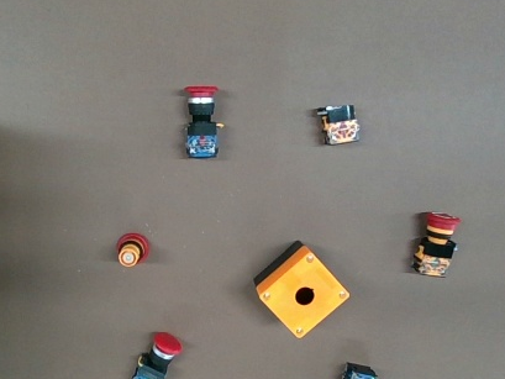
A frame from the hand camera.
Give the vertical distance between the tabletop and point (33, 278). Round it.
0 inches
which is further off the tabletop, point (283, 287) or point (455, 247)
Point (283, 287)
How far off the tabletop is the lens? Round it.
22 inches
